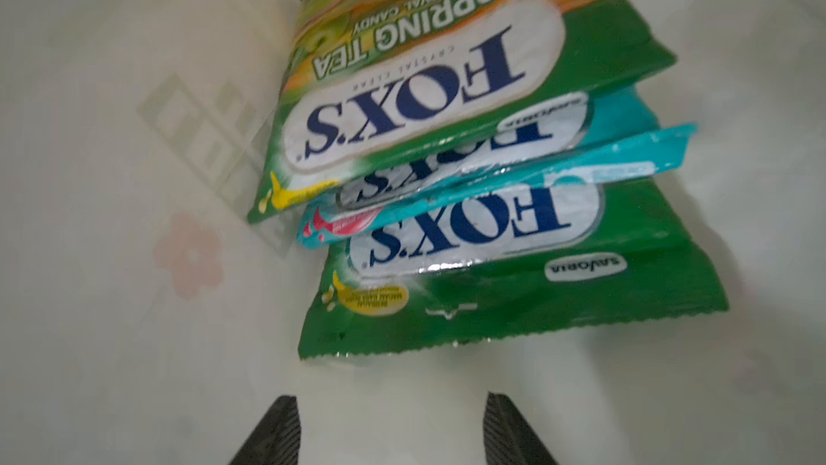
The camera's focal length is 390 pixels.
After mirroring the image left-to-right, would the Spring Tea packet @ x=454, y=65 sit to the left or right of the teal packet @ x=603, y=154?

right

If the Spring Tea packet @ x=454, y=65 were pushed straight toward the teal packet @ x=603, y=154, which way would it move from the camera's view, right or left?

right

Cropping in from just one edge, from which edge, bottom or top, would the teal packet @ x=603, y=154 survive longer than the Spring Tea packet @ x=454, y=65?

top

